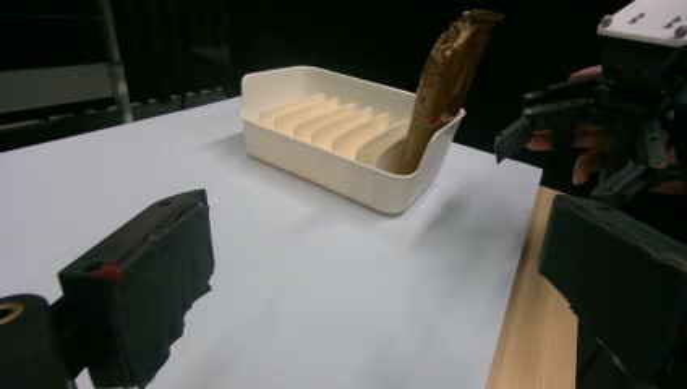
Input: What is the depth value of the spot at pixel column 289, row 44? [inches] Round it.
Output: Estimated at 49in.
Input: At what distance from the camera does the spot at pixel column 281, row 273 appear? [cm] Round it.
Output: Approximately 27cm.
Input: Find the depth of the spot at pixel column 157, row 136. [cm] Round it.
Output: Around 45cm.
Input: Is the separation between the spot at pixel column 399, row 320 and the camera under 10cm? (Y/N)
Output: N
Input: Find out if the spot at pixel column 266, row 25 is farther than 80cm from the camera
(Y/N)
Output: Y
